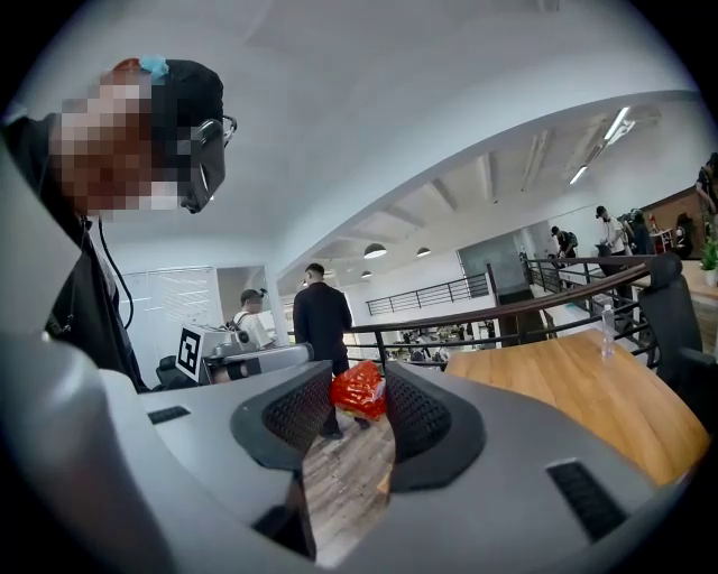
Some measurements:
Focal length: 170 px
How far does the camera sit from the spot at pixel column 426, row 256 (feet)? Around 17.8 feet
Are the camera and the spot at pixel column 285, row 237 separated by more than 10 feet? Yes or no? No
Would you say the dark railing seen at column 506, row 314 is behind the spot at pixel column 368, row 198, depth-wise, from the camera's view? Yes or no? No
